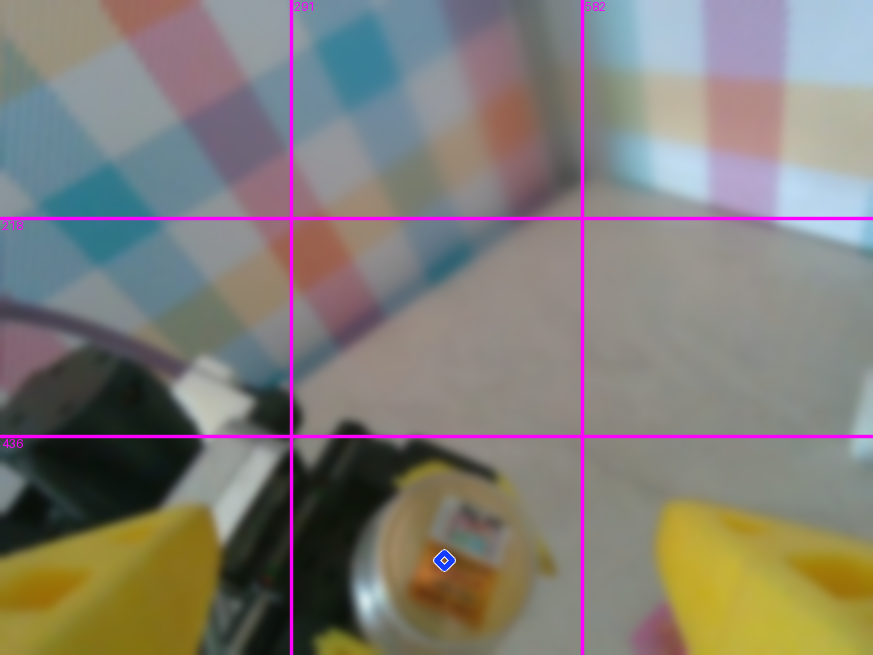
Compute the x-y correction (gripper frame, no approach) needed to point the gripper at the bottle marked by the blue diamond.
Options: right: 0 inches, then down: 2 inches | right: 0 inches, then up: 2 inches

right: 0 inches, then down: 2 inches

